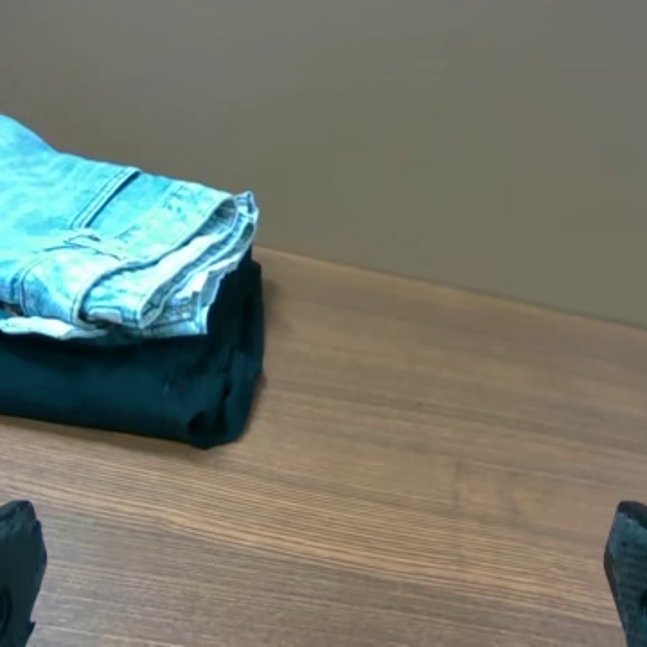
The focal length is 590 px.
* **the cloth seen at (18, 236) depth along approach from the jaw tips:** 28.2cm
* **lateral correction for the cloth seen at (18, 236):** Left
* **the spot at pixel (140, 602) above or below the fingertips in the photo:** Below
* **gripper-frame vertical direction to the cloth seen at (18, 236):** Down
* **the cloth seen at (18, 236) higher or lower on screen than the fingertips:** Higher
